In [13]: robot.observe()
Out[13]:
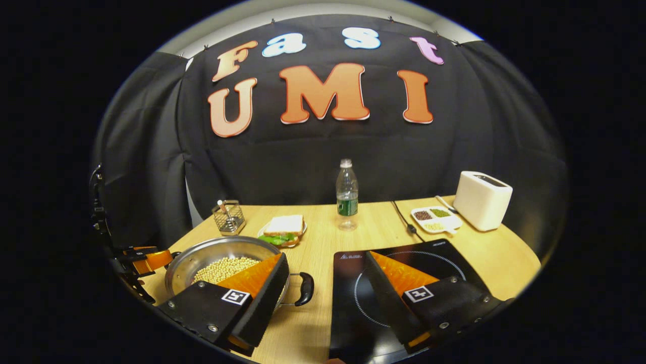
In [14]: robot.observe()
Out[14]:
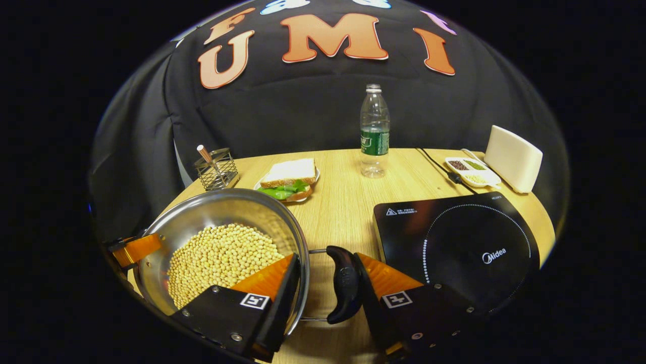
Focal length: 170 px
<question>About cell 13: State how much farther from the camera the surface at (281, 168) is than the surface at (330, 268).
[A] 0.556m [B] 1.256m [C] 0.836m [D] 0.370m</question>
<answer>D</answer>
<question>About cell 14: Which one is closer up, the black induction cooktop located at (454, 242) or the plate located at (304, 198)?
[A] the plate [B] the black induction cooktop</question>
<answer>B</answer>
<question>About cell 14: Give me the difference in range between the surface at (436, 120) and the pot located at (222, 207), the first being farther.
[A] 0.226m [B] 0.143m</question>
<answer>A</answer>
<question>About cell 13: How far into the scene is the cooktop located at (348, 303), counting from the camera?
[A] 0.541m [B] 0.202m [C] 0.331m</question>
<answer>B</answer>
